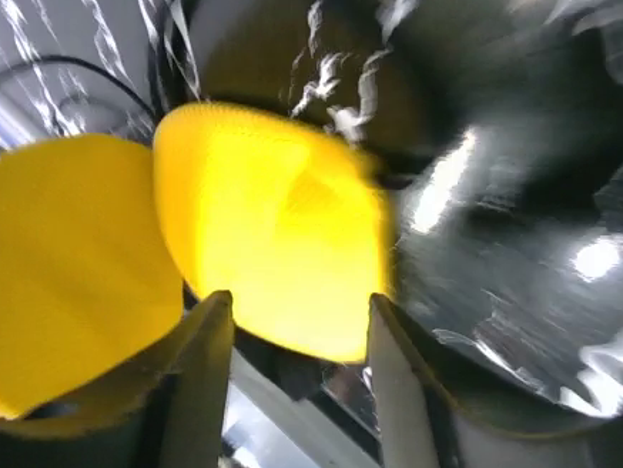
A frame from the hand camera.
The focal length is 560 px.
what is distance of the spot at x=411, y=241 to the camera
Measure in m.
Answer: 0.154
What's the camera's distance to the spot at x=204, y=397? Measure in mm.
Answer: 102
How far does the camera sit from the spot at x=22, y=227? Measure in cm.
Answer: 17.8
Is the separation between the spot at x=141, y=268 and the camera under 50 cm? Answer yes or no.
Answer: Yes.
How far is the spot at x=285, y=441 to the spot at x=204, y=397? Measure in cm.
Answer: 39.4
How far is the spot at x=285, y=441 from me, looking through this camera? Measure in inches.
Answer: 18.4
